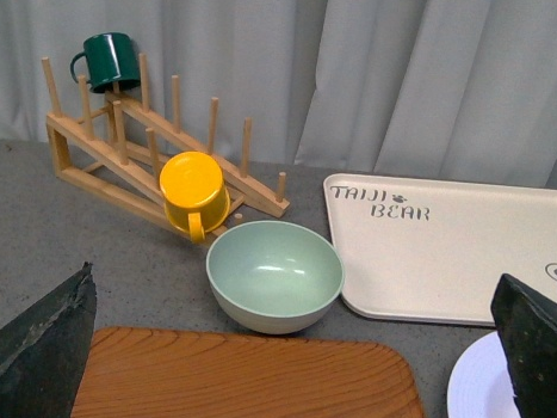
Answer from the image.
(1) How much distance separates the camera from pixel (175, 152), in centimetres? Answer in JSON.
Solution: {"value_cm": 70.5}
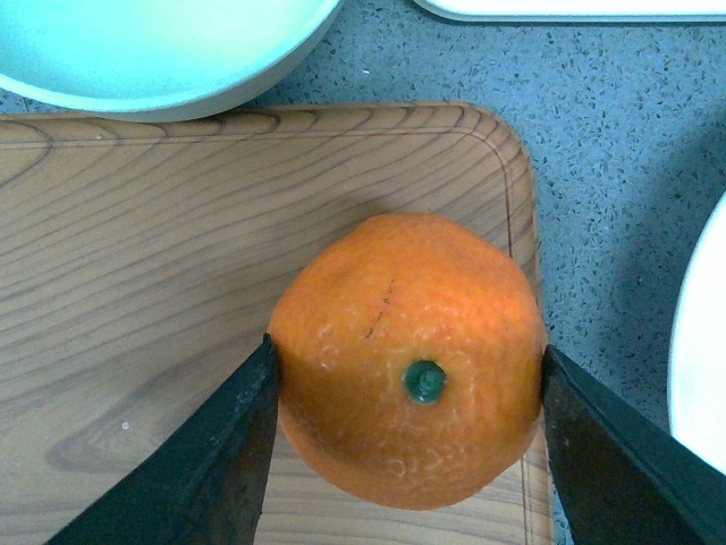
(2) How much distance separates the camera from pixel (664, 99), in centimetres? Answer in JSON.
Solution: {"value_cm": 18.2}
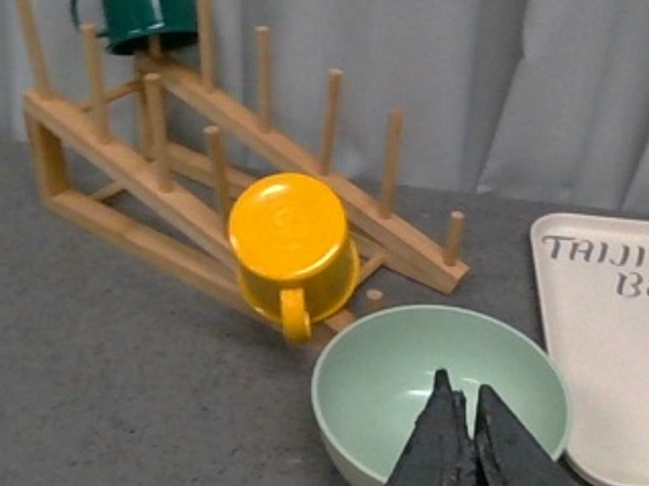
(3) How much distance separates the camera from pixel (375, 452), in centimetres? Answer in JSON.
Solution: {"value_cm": 44.5}
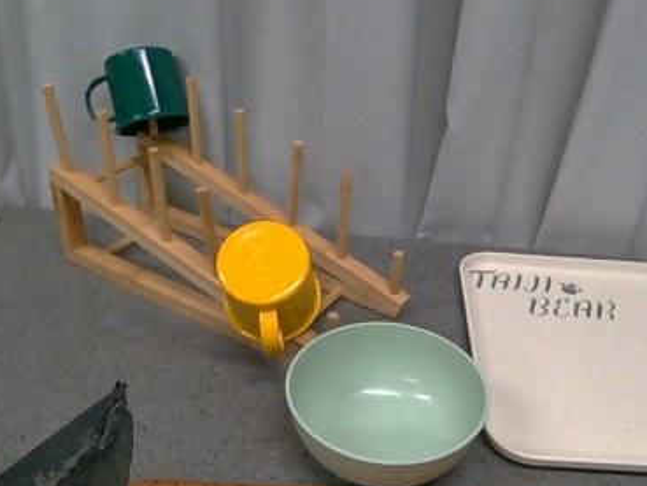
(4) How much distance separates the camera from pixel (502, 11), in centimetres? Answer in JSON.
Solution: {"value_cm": 62.2}
